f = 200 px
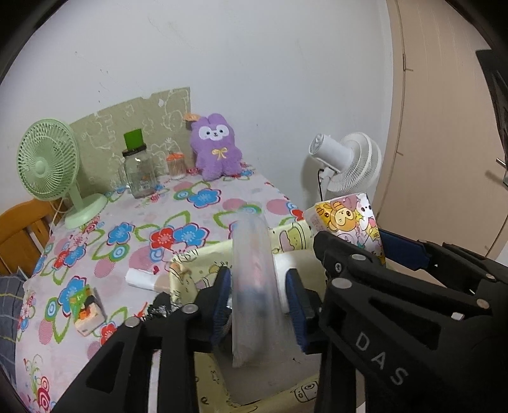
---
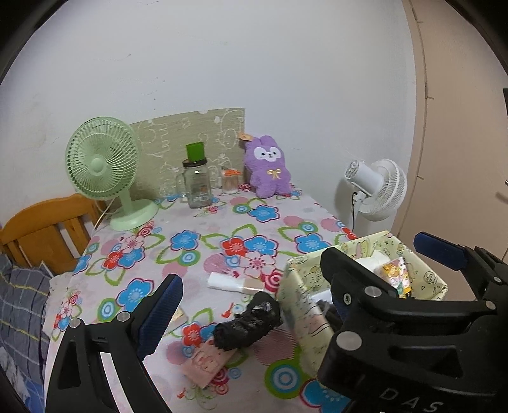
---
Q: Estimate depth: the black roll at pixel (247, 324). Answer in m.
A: 0.233
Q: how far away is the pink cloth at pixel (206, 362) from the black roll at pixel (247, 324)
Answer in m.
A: 0.079
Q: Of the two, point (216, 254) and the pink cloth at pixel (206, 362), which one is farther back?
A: point (216, 254)
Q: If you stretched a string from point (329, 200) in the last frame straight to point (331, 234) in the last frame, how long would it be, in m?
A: 0.528
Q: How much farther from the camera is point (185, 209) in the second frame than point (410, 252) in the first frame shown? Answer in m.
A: 0.476
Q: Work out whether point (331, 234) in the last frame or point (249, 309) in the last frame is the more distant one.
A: point (331, 234) in the last frame
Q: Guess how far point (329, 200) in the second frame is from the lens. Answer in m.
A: 0.922
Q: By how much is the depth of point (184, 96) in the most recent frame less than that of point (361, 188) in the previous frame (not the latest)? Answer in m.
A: 0.107
